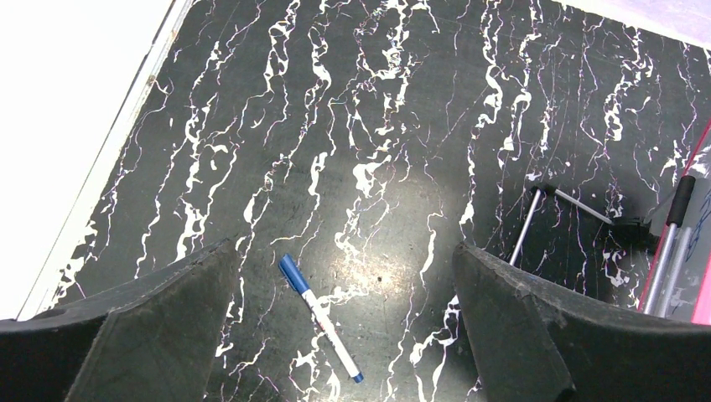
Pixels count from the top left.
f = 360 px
1. Is the surface at (98, 290) further away from the camera than the surface at (225, 141)?
No.
2. Report the point-to-point distance between the surface at (194, 383) and the surface at (80, 210).
33.7 cm.
3. Tell me the distance from the viewpoint to the surface at (24, 164).
32.8 cm.
4. From the camera, how far is the surface at (138, 33)?
41.4 cm.
5. Which object lies further away from the lens, the surface at (194, 383) or the surface at (80, 210)?
The surface at (80, 210).
6. The surface at (286, 359): more than 10 cm from the lens or not?
Yes.
7. Find the distance between the surface at (24, 164) and the surface at (98, 290).
13.3 cm.
